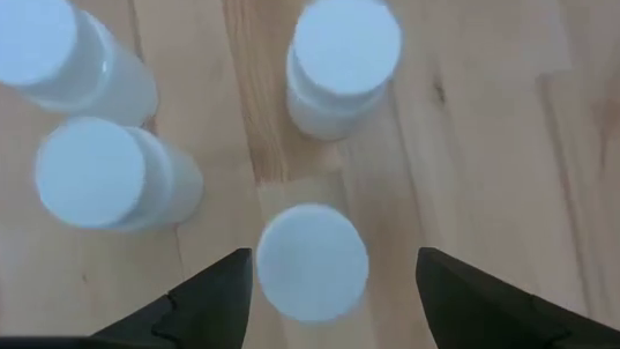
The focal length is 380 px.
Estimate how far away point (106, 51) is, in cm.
13.7
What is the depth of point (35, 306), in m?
0.185
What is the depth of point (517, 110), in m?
0.194
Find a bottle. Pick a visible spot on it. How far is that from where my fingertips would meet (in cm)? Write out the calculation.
Where the fingertips would meet: at (335, 263), depth ≈ 10.9 cm
Bottle: at (343, 54), depth ≈ 12.1 cm
Forward = object depth - fingertip depth = 12.1 - 10.9 = 1.2 cm
Right of the fingertips ≈ 0.4 cm
Down from the fingertips ≈ -6.5 cm
Total distance = sqrt(forward^2 + right^2 + down^2) = sqrt(1.2^2 + 0.4^2 + (-6.5)^2) = 6.6 cm
